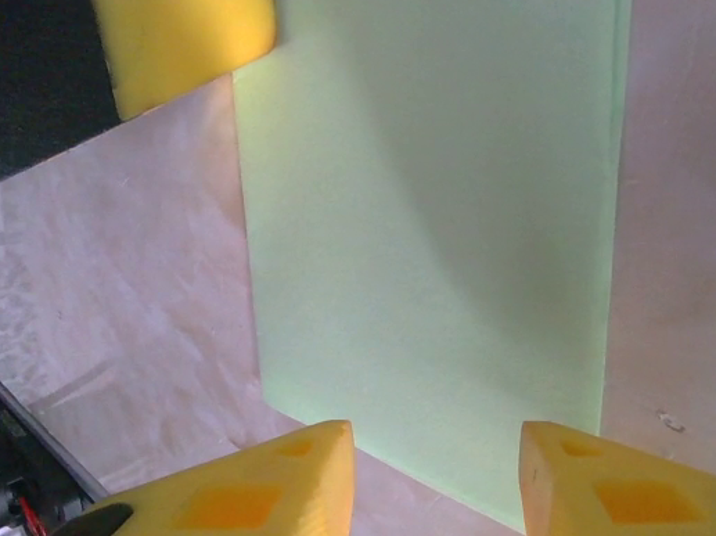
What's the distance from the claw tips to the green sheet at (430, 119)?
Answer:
Roughly 2.3 in.
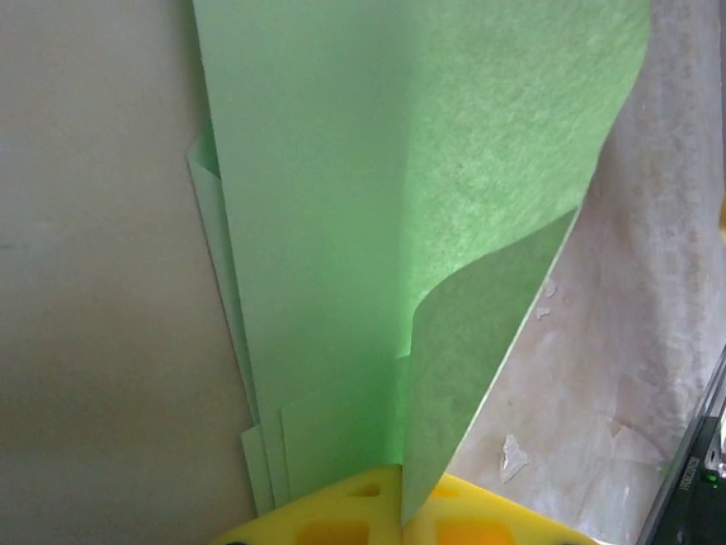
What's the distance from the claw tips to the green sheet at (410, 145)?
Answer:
Roughly 2.6 in.
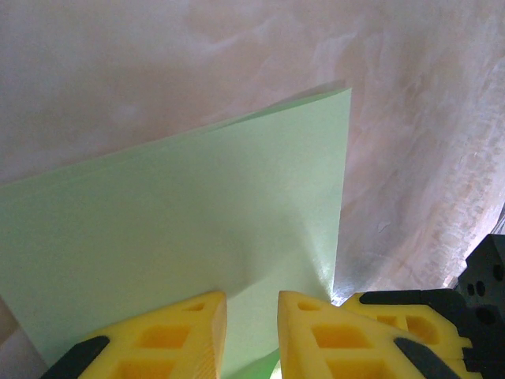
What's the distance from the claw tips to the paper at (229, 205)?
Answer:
Roughly 1.3 in.
